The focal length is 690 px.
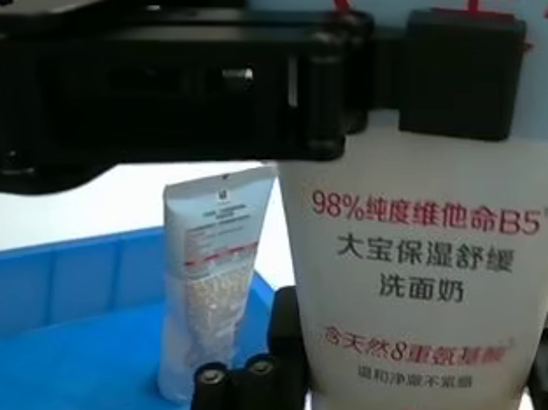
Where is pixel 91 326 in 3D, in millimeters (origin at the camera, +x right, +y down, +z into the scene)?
(-130, 89, 528)

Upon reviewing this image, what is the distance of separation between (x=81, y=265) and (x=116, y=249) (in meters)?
0.026

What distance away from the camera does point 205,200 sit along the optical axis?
0.402 m

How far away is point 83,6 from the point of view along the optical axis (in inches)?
3.69

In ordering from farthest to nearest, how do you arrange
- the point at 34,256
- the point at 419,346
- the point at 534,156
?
the point at 34,256 > the point at 419,346 > the point at 534,156

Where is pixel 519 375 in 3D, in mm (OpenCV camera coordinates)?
(53, 37, 143)

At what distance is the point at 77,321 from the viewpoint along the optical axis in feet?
1.733

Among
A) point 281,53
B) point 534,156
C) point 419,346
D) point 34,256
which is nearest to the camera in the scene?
point 281,53

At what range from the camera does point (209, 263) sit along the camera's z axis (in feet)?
1.379

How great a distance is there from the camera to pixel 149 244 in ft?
1.737

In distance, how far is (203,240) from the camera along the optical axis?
0.411m

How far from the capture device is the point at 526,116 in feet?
0.311

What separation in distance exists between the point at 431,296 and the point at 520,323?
0.021m

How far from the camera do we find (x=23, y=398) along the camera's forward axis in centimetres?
46.7

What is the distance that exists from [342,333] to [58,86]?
7.4 cm

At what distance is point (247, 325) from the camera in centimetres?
50.2

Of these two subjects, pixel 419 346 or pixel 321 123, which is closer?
pixel 321 123

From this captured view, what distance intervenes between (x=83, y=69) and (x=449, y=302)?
0.076 m

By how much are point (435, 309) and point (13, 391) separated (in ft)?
1.328

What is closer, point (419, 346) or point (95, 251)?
point (419, 346)

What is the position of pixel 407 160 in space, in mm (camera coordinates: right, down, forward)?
(22, -7, 113)

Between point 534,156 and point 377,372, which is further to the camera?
point 377,372

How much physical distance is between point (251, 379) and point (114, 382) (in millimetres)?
360
